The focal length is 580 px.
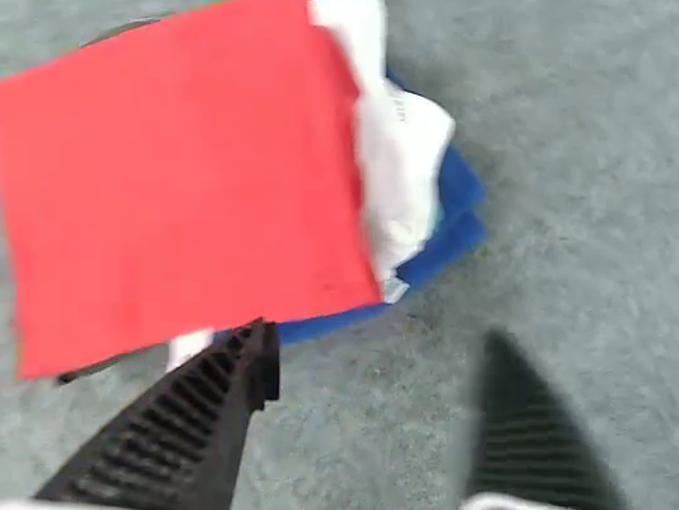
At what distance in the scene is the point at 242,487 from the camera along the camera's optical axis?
31.0 centimetres

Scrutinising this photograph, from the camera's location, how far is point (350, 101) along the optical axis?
0.865 feet

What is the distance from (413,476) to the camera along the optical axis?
0.312m

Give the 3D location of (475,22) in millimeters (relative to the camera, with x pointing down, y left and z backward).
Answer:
(-135, -79, -342)

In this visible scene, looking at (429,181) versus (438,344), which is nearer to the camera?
(429,181)

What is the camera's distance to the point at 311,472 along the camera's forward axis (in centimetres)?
31.0

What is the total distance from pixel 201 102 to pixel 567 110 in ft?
0.688

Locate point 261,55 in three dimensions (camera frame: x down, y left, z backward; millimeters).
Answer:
(-88, 34, -254)

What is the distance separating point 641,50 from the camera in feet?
1.125

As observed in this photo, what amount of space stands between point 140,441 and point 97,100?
208 millimetres

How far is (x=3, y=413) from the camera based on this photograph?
0.310 metres

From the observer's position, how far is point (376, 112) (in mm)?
267

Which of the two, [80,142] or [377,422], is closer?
[80,142]

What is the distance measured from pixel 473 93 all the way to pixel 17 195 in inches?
9.64

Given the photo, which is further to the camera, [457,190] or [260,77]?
[457,190]

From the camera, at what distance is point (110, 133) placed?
0.254 metres

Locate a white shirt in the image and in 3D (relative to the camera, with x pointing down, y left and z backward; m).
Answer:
[396, 147], at (-0.049, -0.026, -0.267)

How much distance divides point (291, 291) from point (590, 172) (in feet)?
0.649
